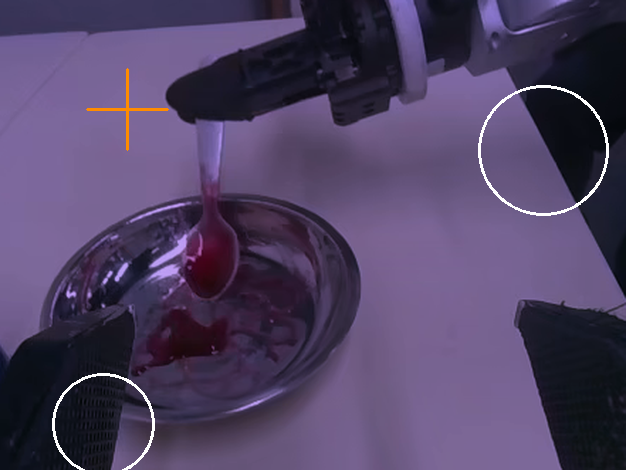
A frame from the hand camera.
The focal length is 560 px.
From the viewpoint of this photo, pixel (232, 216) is 271 millimeters away.
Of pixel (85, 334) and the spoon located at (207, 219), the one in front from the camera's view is pixel (85, 334).
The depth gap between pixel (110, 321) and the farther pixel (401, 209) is 224 millimeters.
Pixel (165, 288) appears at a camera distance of 260 millimeters.
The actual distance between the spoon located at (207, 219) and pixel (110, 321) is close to 166 millimeters.
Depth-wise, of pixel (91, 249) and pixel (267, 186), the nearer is pixel (91, 249).
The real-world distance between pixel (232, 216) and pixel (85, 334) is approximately 196 millimeters.
